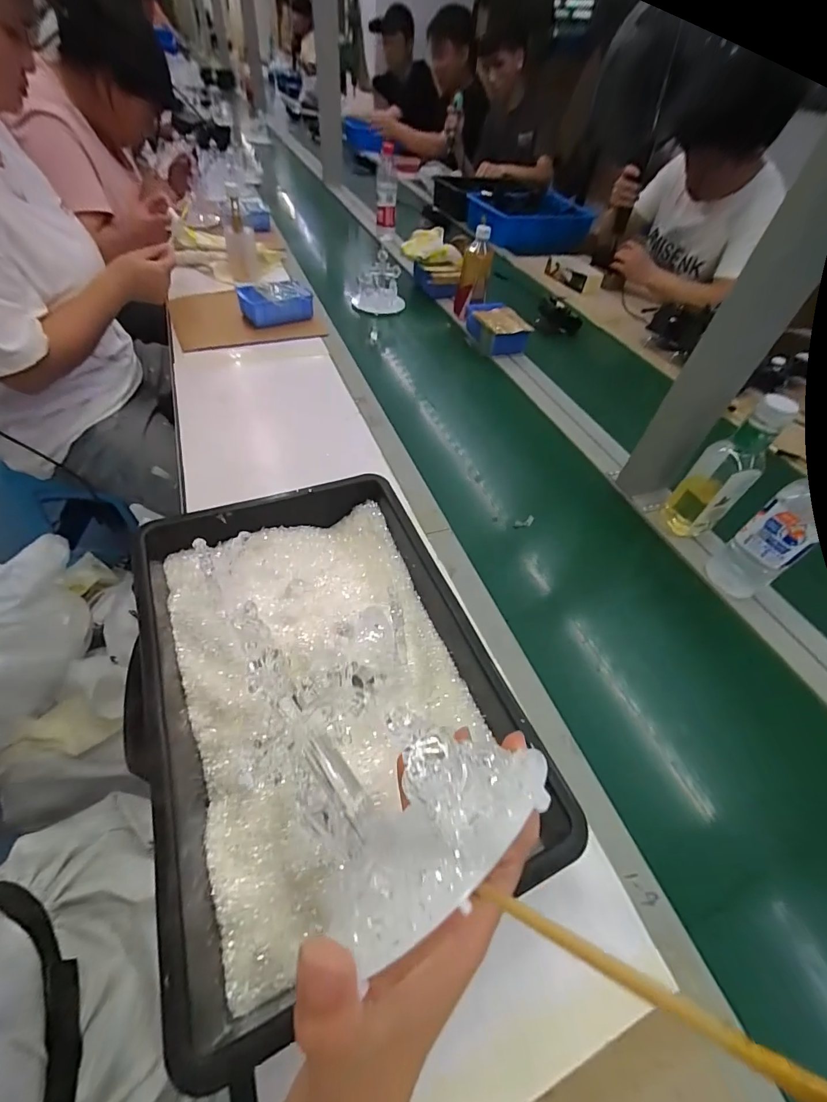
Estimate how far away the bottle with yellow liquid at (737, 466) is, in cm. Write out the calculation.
Endpoints: (788, 397), (673, 535)
Physical span ≈ 24.3 cm
Span in the image = √((788 − 673)² + (535 − 397)²) = 180 px
Focal length ≈ 430 px
Distance = focal length × physical span ÷ span in the image = 430 × 24.3 ÷ 180 = 58.0 cm
